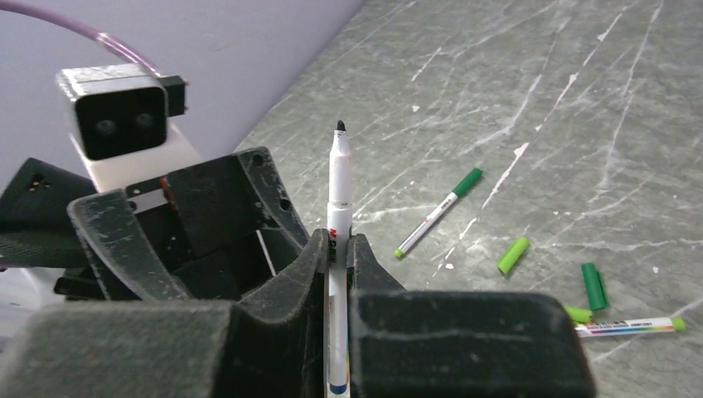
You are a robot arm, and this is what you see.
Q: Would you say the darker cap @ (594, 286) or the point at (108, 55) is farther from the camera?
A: The more distant is the point at (108, 55).
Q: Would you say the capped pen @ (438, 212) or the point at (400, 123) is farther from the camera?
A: The more distant is the point at (400, 123).
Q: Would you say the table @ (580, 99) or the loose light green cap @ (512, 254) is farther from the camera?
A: The more distant is the table.
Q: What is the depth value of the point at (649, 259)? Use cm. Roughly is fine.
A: The depth is 31 cm.
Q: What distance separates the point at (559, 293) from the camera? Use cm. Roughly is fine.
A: 33 cm.
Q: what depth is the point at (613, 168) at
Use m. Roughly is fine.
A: 0.37 m.
